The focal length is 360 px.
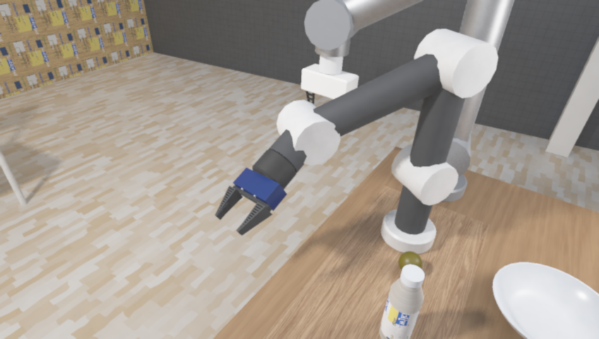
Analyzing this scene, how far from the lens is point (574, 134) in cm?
231.9

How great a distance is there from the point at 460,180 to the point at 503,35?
206.8cm

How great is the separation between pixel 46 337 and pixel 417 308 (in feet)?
4.41

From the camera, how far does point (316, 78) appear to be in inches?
34.18

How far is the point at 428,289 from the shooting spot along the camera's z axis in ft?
2.13

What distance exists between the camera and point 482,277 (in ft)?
2.22

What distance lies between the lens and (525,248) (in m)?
0.74

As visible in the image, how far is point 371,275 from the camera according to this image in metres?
0.67

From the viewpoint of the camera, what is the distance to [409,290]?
0.49m

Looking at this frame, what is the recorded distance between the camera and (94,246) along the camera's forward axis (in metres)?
1.60

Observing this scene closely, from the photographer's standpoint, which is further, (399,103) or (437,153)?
(437,153)

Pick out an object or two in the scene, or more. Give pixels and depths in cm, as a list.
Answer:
- ball [410,259]: 65.4 cm
- bottle [402,304]: 49.9 cm

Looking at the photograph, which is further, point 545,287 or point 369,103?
point 545,287

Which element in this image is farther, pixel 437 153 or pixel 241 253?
pixel 241 253

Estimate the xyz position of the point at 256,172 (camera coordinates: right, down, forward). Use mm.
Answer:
(-69, 5, 581)

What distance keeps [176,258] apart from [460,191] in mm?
1210

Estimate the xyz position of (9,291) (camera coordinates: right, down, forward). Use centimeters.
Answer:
(-113.2, 47.6, 139.7)

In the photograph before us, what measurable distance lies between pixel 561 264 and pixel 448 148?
0.36m
